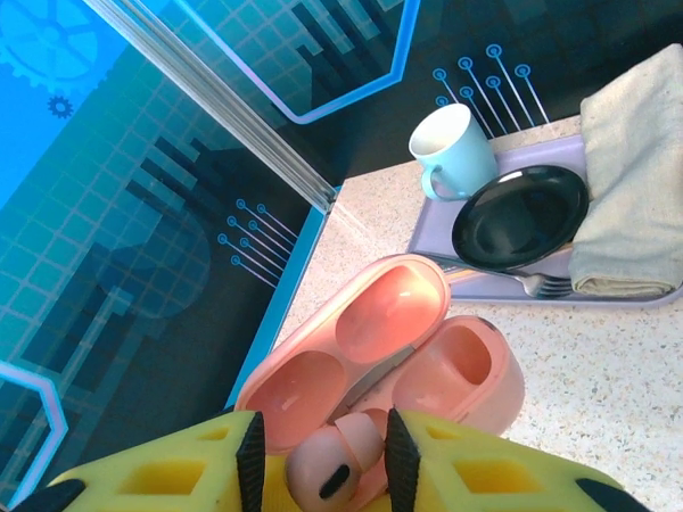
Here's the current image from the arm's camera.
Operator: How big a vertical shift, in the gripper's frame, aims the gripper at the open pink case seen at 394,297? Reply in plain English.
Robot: A correction of 2.0 cm up.
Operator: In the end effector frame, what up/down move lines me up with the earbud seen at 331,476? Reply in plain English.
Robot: Should be 0.4 cm down.
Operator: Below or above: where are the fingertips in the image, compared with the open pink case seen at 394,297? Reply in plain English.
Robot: The fingertips appear below the open pink case seen at 394,297 in the image.
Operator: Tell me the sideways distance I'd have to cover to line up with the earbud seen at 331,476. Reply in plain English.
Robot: It's 0.1 cm right.
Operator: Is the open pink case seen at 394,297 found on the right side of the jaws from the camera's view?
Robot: Yes
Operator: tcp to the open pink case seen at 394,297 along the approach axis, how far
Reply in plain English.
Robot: About 2.2 cm along the axis.
